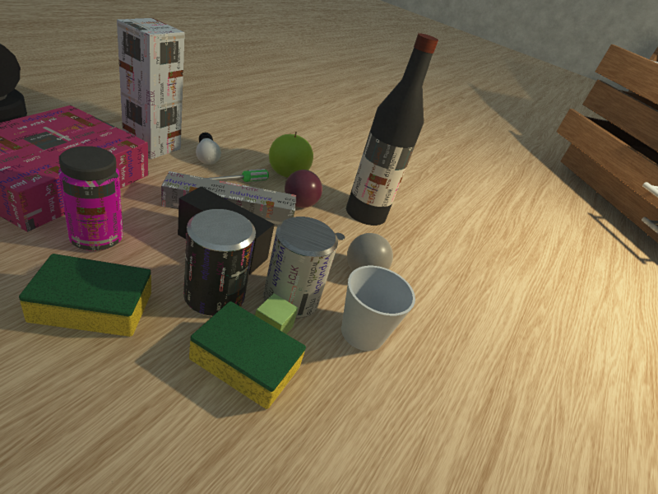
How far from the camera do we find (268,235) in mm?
583

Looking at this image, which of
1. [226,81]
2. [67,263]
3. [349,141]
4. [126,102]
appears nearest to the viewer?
[67,263]

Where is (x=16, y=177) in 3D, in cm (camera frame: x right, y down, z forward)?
(-38.5, -8.6, 53.4)

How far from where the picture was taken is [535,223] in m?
0.913

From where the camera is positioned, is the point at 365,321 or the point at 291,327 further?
the point at 291,327

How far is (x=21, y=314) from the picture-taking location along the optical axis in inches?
18.01

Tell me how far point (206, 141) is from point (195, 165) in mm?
47

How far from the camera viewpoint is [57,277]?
0.457 metres

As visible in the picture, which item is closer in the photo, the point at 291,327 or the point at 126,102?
the point at 291,327

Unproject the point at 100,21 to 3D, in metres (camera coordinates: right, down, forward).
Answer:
(-0.660, -0.650, 1.251)

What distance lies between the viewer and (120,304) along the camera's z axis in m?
0.450

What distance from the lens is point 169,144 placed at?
0.769m

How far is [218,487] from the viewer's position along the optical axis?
374mm

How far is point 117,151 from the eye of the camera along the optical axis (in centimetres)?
63.4

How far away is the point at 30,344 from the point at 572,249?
2.938ft

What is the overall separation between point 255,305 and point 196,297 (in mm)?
79

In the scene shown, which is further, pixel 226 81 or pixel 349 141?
pixel 226 81

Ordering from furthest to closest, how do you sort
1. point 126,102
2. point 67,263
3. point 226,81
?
1. point 226,81
2. point 126,102
3. point 67,263

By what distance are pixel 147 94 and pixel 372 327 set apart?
0.509 m

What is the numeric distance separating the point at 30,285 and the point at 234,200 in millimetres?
288

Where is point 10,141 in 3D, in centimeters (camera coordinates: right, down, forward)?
(-43.4, -14.4, 58.9)

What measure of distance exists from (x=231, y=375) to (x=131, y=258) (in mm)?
227

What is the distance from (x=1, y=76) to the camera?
0.684 m
